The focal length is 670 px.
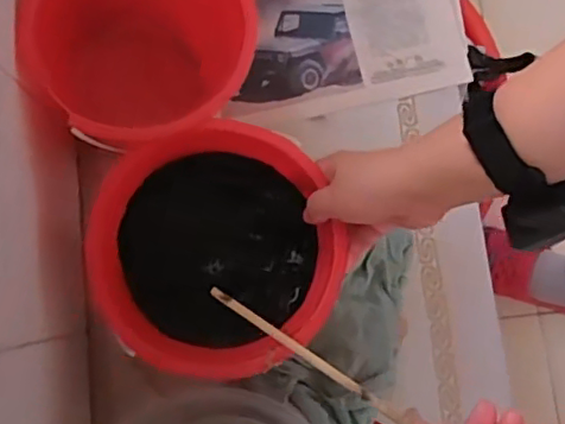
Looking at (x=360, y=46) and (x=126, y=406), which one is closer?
(x=126, y=406)

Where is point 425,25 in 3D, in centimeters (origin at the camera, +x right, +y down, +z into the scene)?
(15.0, -19.6, 69.5)

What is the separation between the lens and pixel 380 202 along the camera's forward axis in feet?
1.51

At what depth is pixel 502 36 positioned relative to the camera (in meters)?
1.15

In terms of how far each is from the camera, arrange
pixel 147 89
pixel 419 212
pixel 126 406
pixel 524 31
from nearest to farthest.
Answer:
pixel 419 212
pixel 126 406
pixel 147 89
pixel 524 31

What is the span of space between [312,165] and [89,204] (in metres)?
0.25

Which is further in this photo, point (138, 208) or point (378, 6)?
point (378, 6)

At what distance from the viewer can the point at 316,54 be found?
27.12 inches

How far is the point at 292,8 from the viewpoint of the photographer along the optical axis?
2.261 ft

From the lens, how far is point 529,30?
1149 mm

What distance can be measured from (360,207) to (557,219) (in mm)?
125

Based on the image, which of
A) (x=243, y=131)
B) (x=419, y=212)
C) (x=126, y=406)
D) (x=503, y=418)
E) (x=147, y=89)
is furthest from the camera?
(x=147, y=89)

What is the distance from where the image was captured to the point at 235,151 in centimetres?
56.3

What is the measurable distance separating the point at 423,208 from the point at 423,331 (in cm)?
23.0

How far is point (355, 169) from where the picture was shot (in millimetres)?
482

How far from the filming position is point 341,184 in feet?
1.60

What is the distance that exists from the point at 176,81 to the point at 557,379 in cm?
77.7

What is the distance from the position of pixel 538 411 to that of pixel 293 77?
699mm

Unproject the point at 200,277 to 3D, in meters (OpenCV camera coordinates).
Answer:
(-0.069, 0.053, 0.559)

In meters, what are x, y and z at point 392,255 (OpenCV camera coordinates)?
(0.106, 0.041, 0.667)

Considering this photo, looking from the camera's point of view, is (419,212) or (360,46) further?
(360,46)

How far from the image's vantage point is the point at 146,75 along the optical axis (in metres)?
0.67

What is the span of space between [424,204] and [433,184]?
0.03 meters
